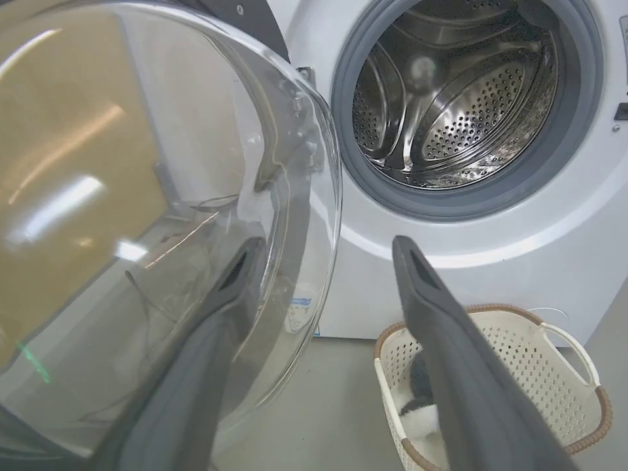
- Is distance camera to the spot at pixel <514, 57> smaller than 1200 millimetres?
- yep
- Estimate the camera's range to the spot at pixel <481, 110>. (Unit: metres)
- 0.737 metres
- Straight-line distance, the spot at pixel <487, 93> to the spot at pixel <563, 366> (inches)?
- 23.3 inches
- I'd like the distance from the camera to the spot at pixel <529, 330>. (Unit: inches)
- 20.9 inches
